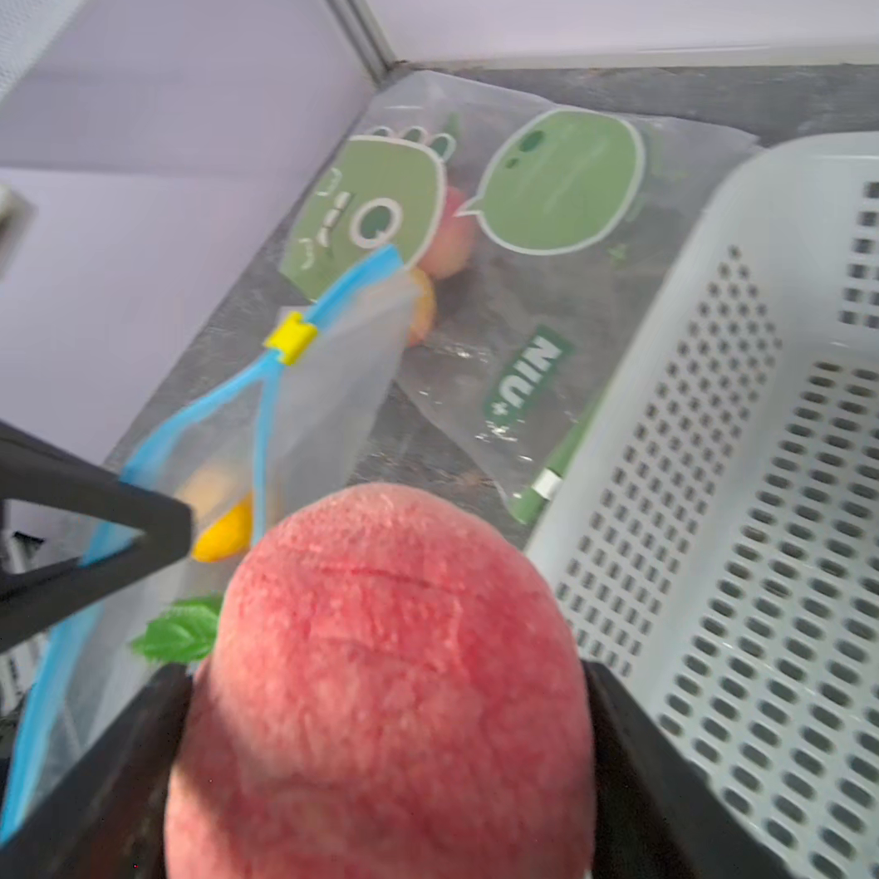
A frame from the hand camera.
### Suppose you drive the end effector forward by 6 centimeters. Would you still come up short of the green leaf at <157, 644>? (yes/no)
No.

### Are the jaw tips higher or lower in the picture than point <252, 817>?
In the picture, the jaw tips appear higher than point <252, 817>.

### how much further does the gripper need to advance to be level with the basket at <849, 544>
14.0 centimeters.

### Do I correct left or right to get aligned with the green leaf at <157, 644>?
left

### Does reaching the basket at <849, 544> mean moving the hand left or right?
It's right for the basket at <849, 544>.

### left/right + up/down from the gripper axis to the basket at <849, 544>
The alignment correction needed for the basket at <849, 544> in gripper coordinates is 21.9 centimeters right and 9.0 centimeters down.

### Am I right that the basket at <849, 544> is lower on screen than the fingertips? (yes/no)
No.

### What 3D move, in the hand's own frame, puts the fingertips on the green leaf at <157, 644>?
You'd move 5.3 centimeters left, 2.5 centimeters down and 3.1 centimeters forward.

